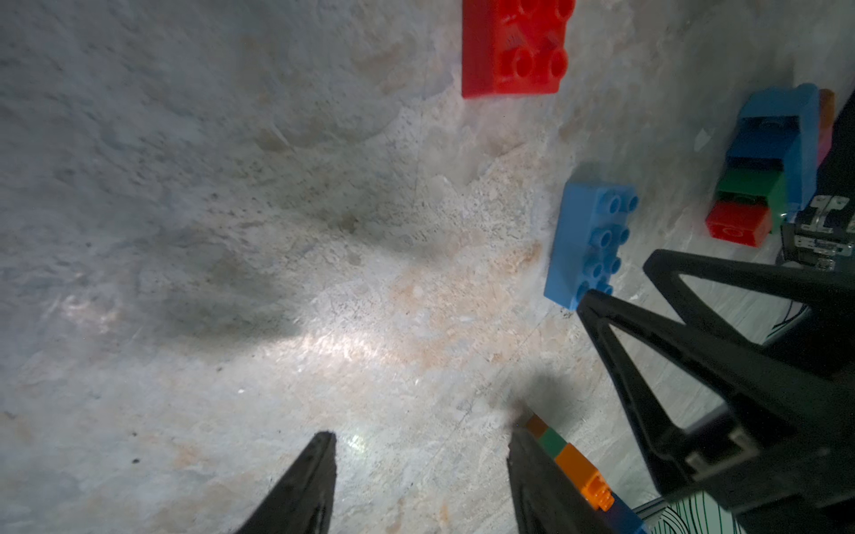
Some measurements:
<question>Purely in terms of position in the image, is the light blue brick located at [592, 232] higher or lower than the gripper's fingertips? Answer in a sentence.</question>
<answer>In the image, the light blue brick located at [592, 232] appears higher than the gripper's fingertips.</answer>
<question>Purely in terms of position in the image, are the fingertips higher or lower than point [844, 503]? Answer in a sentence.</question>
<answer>The fingertips are higher in the image.</answer>
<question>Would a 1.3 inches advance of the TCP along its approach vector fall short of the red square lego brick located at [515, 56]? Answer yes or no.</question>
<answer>yes</answer>
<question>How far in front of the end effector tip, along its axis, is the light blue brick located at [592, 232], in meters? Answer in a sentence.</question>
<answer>Looking down the gripper's axis, the fingertips are behind the light blue brick located at [592, 232] by 0.084 meters.</answer>
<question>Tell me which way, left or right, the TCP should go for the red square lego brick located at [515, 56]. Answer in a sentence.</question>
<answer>In this image, the red square lego brick located at [515, 56] sits on the gripper's right.</answer>
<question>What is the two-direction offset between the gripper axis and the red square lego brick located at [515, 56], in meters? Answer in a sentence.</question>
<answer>To center the red square lego brick located at [515, 56] on the tool axis, the gripper moves 0.030 meters to the right and 0.103 meters up.</answer>
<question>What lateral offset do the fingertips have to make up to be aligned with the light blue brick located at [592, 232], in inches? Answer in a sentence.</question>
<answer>The horizontal offset in the image from the tool tip to the light blue brick located at [592, 232] is 3.5 inches to the right.</answer>
